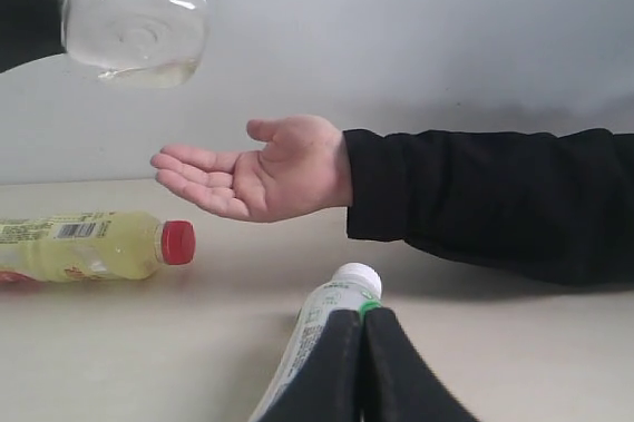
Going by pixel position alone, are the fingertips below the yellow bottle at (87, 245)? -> yes
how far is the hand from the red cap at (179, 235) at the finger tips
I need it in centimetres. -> 40.8 centimetres
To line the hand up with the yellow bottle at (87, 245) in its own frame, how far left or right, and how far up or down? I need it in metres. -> 0.229 metres to the left; 0.133 metres down
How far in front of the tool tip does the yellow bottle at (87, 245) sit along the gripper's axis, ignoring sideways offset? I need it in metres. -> 0.334 metres
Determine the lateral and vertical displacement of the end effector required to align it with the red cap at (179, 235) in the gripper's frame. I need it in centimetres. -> 15.5 centimetres to the left; 13.3 centimetres down
